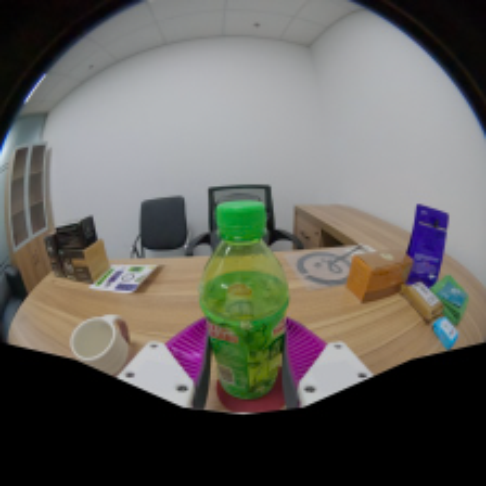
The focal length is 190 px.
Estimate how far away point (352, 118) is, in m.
0.97
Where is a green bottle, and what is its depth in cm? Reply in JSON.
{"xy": [246, 304], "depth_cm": 9.7}
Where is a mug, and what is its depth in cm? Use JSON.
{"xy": [100, 339], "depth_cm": 16.3}
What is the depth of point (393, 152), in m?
0.70
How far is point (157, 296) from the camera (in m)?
0.35
